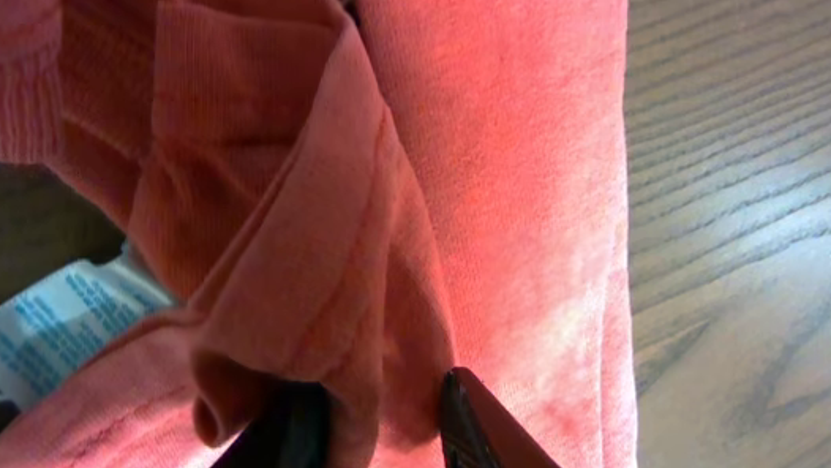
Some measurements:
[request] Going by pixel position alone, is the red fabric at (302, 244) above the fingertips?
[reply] Yes.
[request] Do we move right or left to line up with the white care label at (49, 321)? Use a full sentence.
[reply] In the photo, the white care label at (49, 321) is found to the left of the gripper.
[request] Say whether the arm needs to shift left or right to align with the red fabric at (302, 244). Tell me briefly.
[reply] The red fabric at (302, 244) lies to the gripper's left.
